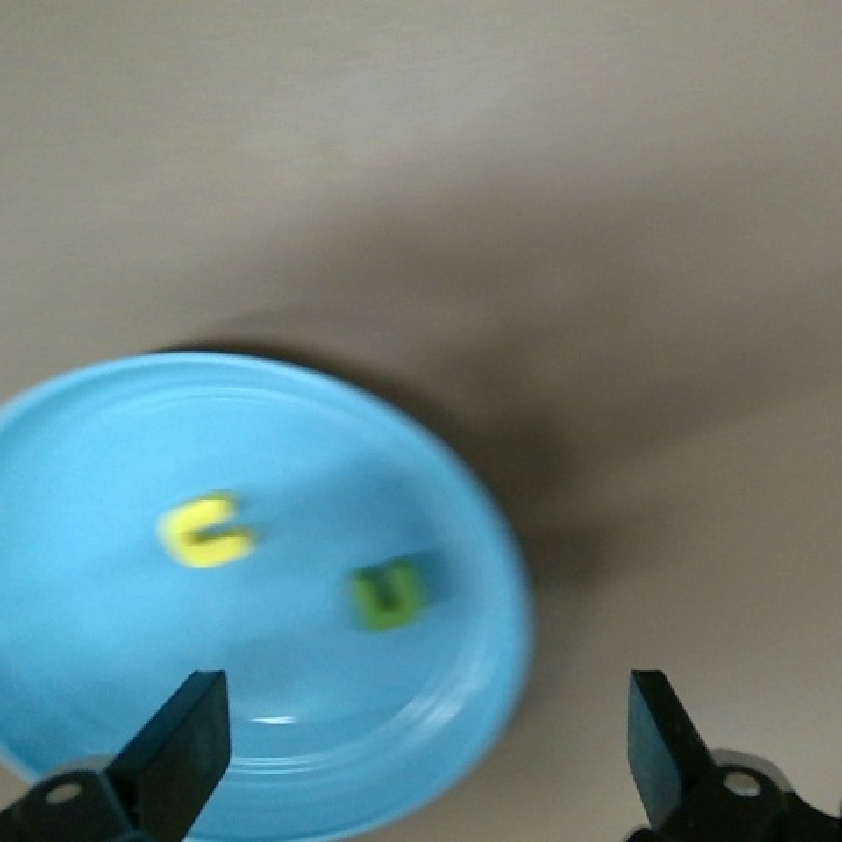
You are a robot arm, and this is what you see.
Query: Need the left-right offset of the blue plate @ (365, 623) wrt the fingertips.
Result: left 2.8 centimetres
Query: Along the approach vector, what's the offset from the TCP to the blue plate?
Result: 7.7 centimetres
